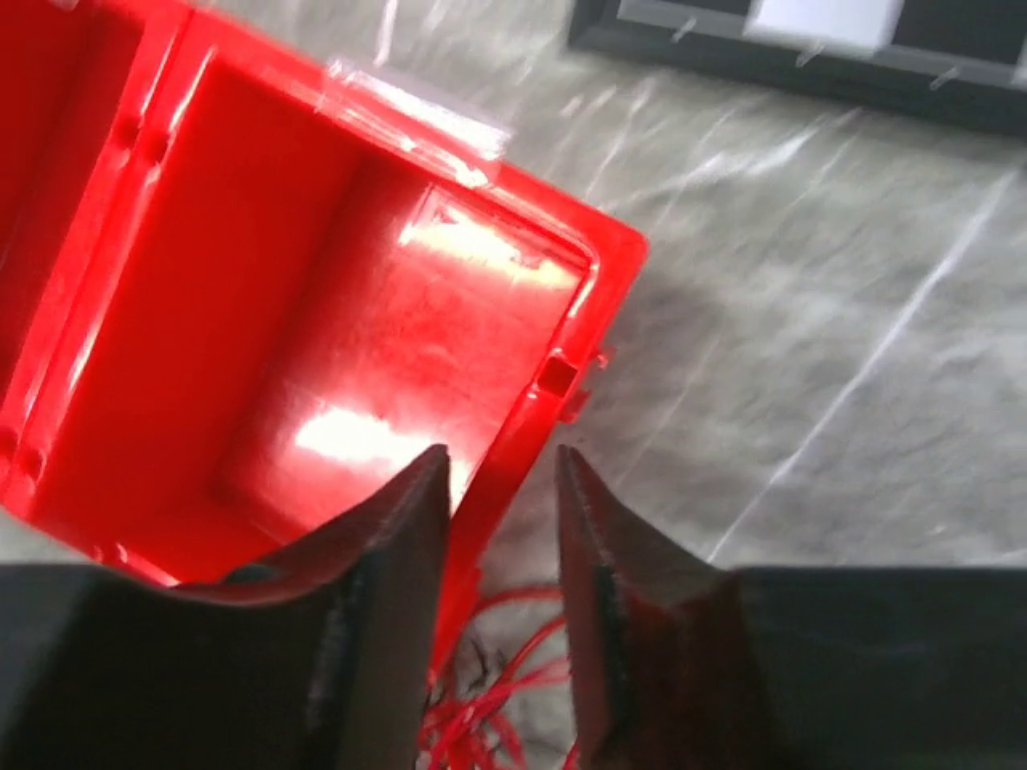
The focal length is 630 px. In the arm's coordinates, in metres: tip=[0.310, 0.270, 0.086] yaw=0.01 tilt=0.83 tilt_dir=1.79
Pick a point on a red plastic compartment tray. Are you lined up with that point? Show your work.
Red plastic compartment tray: at (259, 303)
Spot straight below the gripper: (503, 460)
Gap right in the picture: about -0.092 m
Gap up in the picture: about 0.040 m
Picture right, in the arm's axes = (cos(yaw), sin(yaw)) = (cos(0.01), sin(0.01)) = (1.000, 0.010)
Picture up, in the arm's axes = (-sin(yaw), cos(yaw)) = (-0.010, 1.000)
Move = gap right * picture right + gap up * picture up = -0.092 * (1.000, 0.010) + 0.040 * (-0.010, 1.000) = (-0.092, 0.039) m
Target = tip + move = (0.310, 0.270) + (-0.092, 0.039) = (0.218, 0.309) m
Length of the move = sqrt((-0.092)^2 + 0.039^2) = 0.100 m
Lined up (within 0.02 m)? 0.100 >= 0.02, so no
